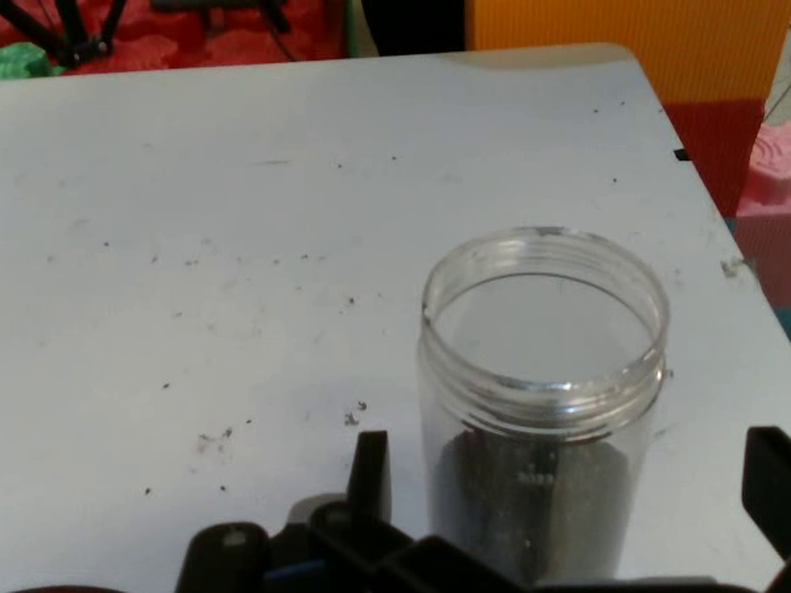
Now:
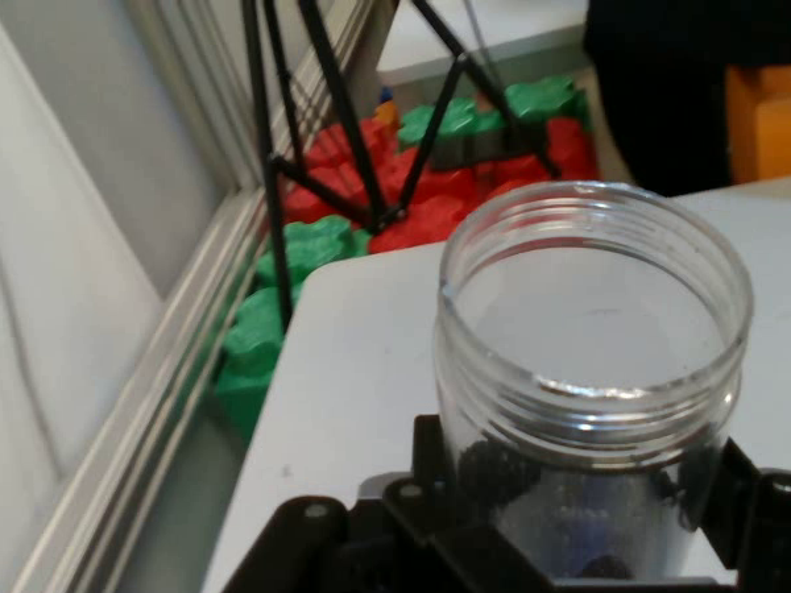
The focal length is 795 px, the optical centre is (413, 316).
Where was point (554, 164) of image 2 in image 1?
[286, 18]
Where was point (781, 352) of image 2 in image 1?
[436, 208]
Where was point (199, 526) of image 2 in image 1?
out of view
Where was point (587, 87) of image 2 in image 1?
out of view
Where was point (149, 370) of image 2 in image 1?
out of view
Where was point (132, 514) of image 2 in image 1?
out of view
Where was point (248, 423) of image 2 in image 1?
out of view
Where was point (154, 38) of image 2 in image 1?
out of view
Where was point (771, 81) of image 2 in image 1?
out of view
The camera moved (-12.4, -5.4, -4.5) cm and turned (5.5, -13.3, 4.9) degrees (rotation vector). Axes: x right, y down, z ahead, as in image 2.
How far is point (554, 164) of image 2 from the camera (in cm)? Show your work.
Same point in image 1: (286, 18)
Lens distortion: small
With the camera's turn undone = (286, 18) rotated by (-5.5, 13.3, -4.9) degrees = (452, 109)
Disparity in x = 452 - 554 = -102 px
Pixels from centre = 452 - 413 = 39 px
Depth = (focal length * move right - pixels from centre * move ahead) / disparity = (795 * (-12.4) - 39 * (-4.5)) / (-102) = (-9858 - (-175.5)) / (-102) = -9682.5 / (-102) = 94.9 cm
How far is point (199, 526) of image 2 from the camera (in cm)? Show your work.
Same point in image 1: out of view, so can't triangulate
Depth ≈ 93.6 cm
